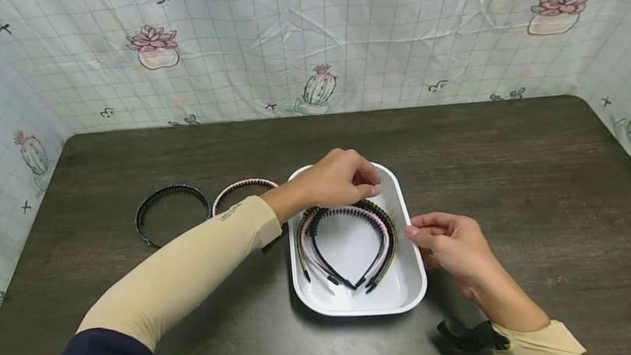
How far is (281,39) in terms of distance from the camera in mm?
576

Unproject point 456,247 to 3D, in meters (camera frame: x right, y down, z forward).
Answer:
(0.158, 0.088, 0.454)

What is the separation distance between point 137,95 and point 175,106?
72mm

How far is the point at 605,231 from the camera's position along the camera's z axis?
604 mm

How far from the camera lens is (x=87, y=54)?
0.556 metres

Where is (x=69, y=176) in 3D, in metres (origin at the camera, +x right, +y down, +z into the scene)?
(-0.457, -0.001, 0.644)

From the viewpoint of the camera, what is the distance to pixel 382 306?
505mm

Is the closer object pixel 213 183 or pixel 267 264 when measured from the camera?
pixel 267 264

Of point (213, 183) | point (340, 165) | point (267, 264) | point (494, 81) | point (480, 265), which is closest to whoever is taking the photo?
point (480, 265)

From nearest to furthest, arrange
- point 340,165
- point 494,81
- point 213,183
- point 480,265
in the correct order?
point 480,265
point 340,165
point 213,183
point 494,81

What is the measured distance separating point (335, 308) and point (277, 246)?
0.131 metres

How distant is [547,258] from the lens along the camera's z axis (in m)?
0.573

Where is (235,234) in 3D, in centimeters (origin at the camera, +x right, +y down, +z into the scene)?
(-8.4, 6.6, 38.9)

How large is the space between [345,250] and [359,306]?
0.333ft

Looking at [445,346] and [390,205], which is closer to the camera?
[445,346]

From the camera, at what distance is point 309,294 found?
513 millimetres

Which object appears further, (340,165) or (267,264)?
(267,264)

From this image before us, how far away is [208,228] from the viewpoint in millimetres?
388

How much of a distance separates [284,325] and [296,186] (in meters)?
0.215

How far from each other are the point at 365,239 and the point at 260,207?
22.7 centimetres

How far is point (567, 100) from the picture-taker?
2.505 feet

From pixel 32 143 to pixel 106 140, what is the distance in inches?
5.28

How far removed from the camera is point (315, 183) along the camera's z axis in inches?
17.97
